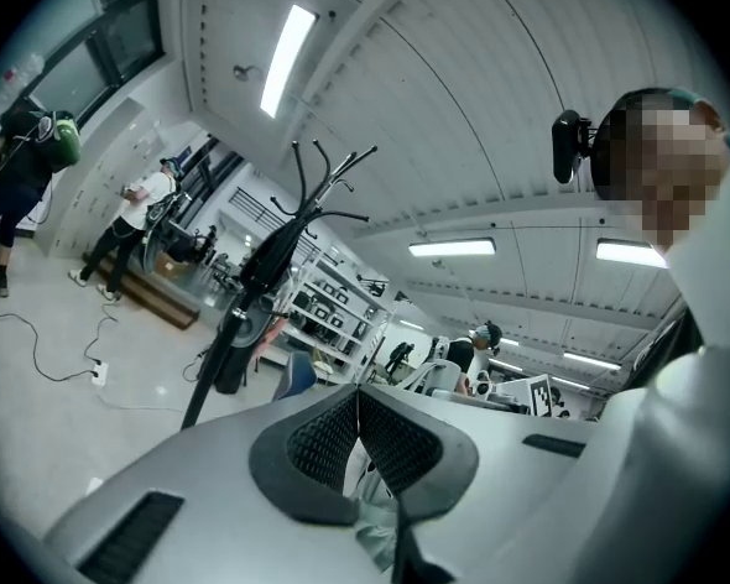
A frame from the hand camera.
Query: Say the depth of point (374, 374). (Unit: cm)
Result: Around 396.0 cm.
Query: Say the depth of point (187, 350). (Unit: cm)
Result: Around 151.9 cm.
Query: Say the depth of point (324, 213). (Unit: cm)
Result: Around 65.7 cm.
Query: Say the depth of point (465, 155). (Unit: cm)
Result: Around 137.7 cm.
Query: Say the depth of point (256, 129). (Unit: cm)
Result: Around 198.7 cm.
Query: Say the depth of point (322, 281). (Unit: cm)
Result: Around 313.0 cm.
